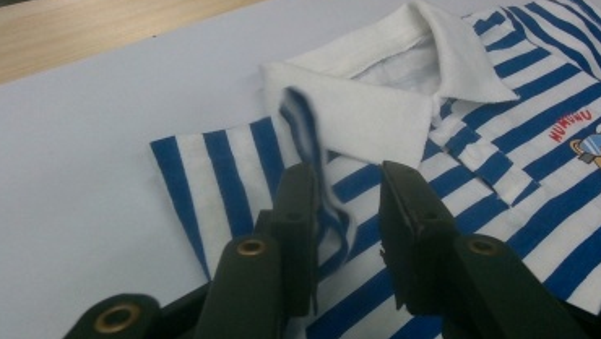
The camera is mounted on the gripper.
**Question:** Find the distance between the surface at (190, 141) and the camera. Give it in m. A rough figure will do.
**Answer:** 0.15 meters.

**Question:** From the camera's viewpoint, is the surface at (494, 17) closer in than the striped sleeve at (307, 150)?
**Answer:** No.

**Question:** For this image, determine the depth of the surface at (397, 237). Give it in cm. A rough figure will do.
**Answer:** 8 centimeters.

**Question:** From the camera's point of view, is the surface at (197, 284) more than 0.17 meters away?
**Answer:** No.

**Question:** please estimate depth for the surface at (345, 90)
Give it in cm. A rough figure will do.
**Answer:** 16 centimeters.

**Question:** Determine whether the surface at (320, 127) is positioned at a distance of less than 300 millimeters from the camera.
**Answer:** Yes.

